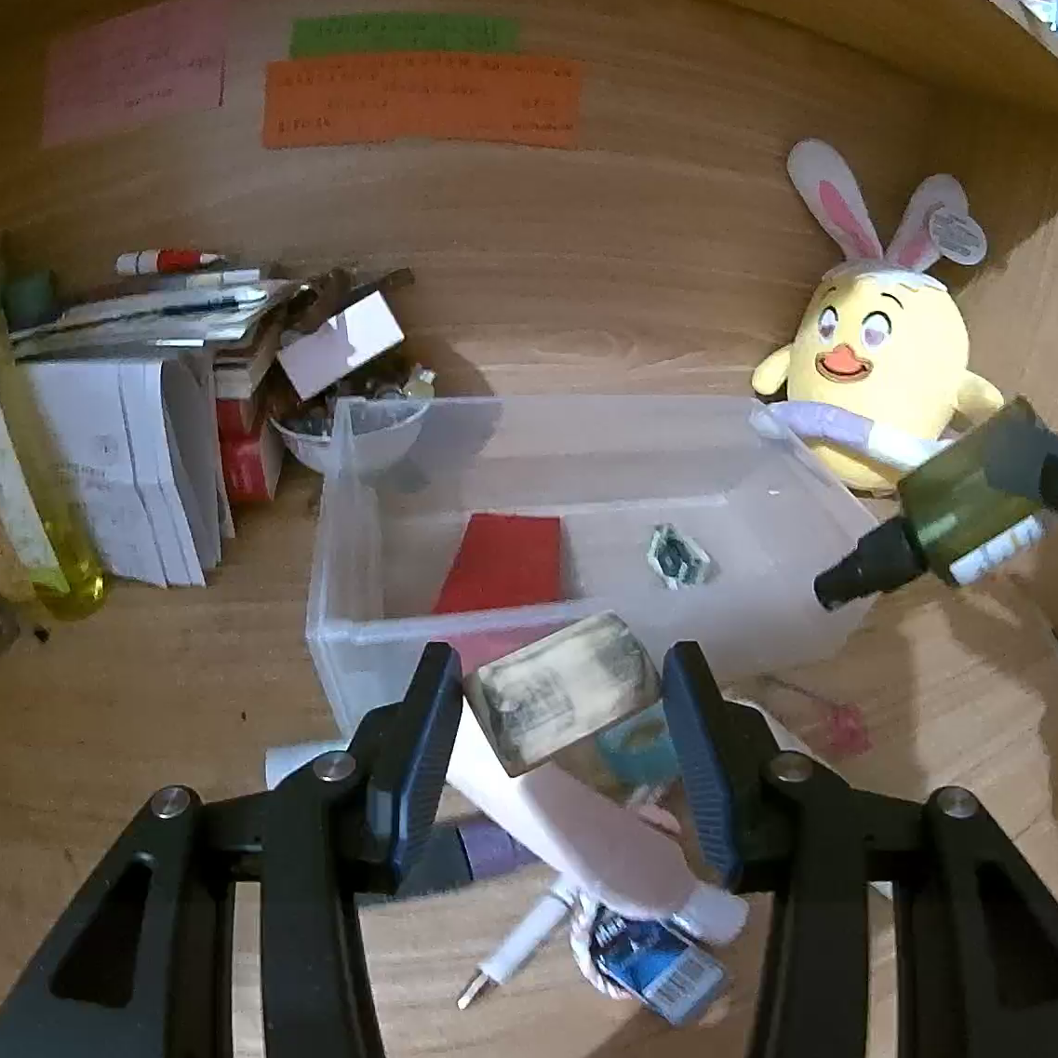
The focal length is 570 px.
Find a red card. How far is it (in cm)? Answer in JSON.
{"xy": [505, 562], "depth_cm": 29.2}
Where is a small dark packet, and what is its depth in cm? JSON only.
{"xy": [678, 557], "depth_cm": 31.0}
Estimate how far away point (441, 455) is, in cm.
32.1
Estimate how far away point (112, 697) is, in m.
0.204
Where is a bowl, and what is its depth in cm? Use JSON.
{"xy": [369, 444], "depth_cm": 30.6}
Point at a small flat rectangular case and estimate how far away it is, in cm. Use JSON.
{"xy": [563, 703], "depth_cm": 11.4}
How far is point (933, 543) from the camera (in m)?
0.140
